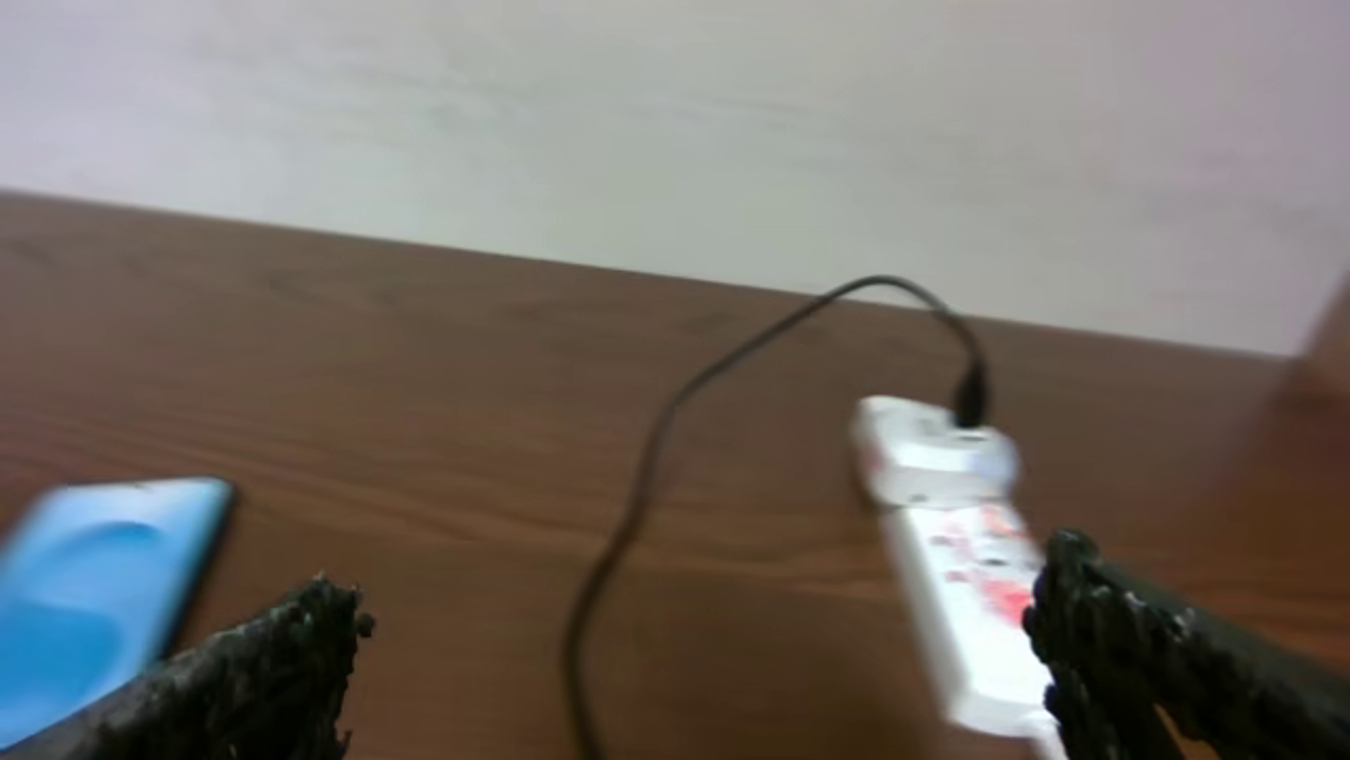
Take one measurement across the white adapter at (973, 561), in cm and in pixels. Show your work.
Real size ≈ 6.2 cm
Opposite edges: (901, 578), (1033, 547)
Size in the image = √((1033 − 901)² + (578 − 547)²) = 136 px
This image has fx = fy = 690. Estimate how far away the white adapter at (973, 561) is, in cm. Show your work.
Depth = focal length × real size ÷ size in the image = 690 × 6.2 ÷ 136 = 31.5 cm
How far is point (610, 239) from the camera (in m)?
0.60
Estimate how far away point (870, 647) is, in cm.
29.0
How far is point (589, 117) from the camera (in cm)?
55.0
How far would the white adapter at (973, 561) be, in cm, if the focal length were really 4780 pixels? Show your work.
Depth = focal length × real size ÷ size in the image = 4780 × 6.2 ÷ 136 = 217.9 cm
